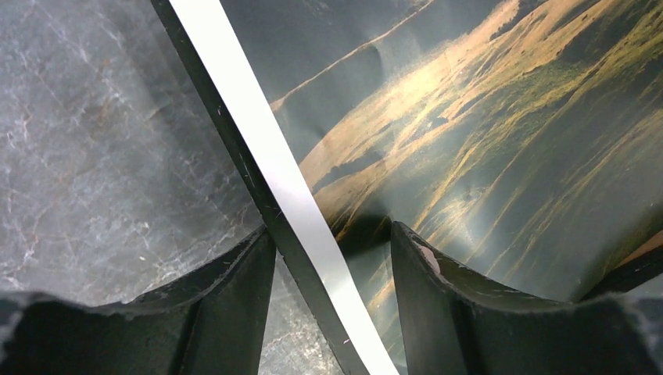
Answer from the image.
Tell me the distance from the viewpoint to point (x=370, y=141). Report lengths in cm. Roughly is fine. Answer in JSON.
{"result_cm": 14}
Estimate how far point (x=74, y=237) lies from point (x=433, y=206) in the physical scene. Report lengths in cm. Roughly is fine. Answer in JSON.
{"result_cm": 15}
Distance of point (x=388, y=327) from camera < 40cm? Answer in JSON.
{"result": true}
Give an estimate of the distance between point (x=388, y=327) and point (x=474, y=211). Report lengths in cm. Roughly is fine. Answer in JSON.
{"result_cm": 8}
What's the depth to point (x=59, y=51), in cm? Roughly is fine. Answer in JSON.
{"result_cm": 11}
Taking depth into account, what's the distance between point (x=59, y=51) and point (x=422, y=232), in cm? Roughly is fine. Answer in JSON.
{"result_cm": 16}
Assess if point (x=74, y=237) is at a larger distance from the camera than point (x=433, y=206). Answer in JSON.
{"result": false}
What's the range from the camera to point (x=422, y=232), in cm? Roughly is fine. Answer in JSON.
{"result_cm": 17}
